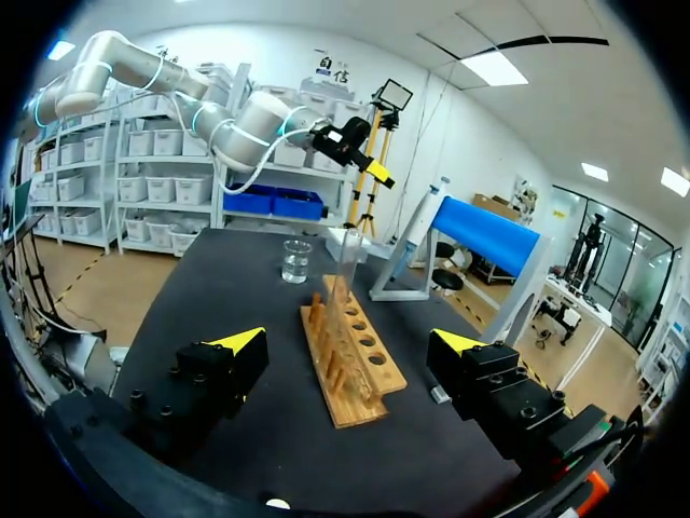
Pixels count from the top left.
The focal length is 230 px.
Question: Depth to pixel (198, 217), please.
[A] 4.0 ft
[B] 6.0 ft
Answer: B

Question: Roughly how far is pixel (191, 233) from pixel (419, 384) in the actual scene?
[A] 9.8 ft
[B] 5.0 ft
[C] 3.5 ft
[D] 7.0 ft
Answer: D

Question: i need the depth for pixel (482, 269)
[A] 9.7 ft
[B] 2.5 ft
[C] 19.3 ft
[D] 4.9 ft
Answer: A

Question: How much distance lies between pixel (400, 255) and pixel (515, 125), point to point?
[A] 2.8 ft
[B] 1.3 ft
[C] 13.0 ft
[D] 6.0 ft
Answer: C

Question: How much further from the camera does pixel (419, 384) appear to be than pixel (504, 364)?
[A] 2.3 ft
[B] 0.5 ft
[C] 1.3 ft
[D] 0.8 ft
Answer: D

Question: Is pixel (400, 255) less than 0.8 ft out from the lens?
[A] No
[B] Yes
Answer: A

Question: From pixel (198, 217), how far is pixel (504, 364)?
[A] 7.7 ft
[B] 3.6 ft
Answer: A

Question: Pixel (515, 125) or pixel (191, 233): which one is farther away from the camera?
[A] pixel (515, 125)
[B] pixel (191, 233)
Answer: A

